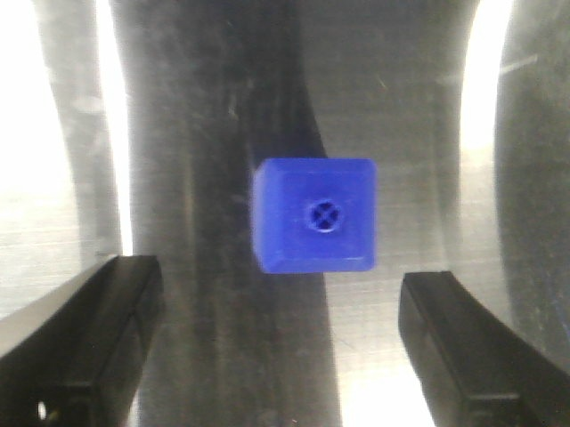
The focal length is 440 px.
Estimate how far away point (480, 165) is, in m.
0.246
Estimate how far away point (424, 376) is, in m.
0.097
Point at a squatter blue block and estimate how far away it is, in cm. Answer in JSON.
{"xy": [313, 204], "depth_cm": 15.8}
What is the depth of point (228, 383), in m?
0.220
